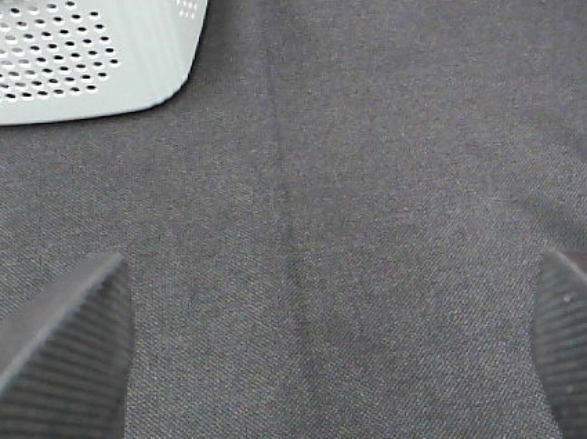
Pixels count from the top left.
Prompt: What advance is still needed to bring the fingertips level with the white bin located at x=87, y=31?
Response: ~11.6 in

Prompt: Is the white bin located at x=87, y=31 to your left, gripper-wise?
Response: Yes

